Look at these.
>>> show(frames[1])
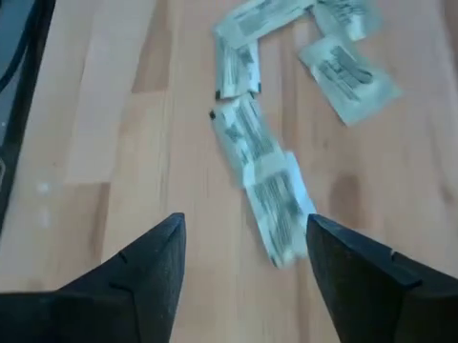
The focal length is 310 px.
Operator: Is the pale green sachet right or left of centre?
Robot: right
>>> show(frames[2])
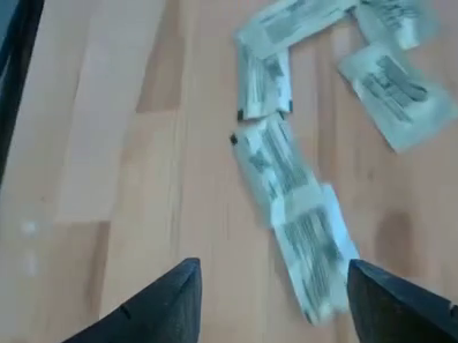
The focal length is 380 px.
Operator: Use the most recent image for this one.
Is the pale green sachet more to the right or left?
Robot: right
